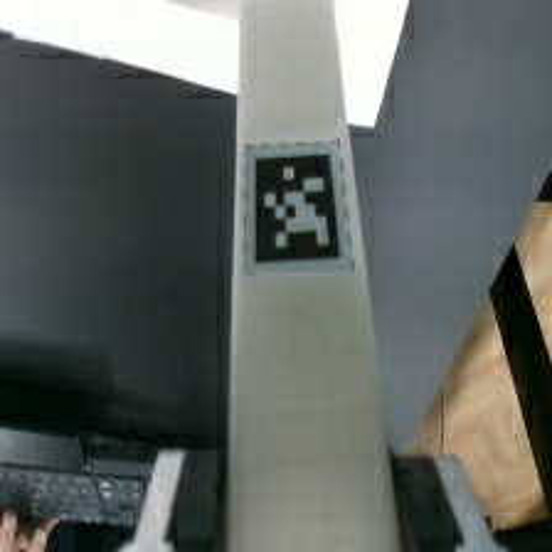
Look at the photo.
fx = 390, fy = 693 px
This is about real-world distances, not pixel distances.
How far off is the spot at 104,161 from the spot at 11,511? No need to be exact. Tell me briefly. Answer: Just about 39 centimetres.
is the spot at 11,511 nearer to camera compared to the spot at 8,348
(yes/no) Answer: No.
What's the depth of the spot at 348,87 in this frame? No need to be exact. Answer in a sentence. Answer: It's 24 centimetres away.
